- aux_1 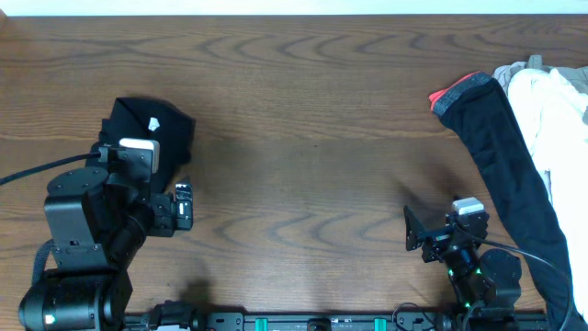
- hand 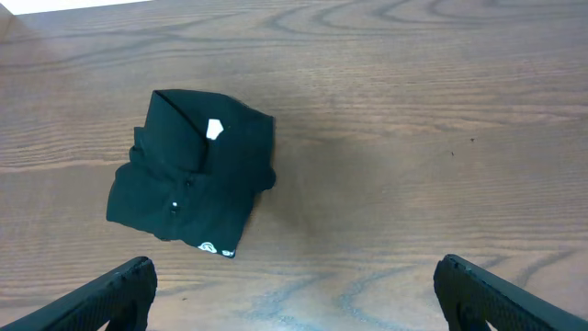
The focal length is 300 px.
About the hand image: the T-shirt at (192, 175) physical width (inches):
7.3
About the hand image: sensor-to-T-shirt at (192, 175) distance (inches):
14.8
